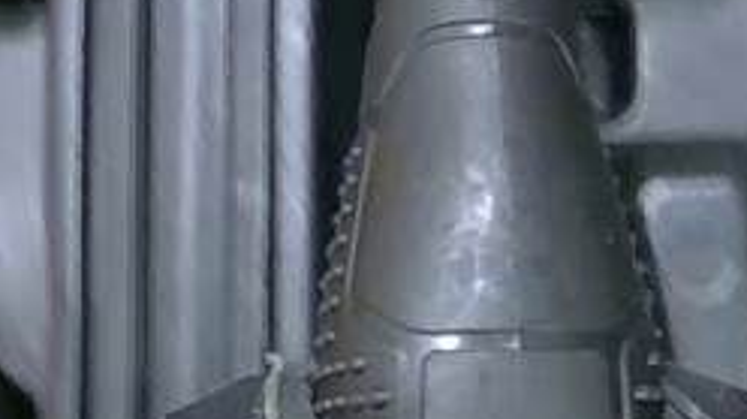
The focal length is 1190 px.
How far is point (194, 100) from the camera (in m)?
0.115
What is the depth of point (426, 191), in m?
0.090
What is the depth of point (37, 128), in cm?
11.8
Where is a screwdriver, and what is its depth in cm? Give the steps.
Pixel: (486, 333)
Opposite edges: (335, 233), (631, 233)
Apparent size = 631 - 335 = 296 px
Real size: about 2.3 cm
Depth = focal length * real size / apparent size = 1190 * 2.3 / 296 = 9.2 cm
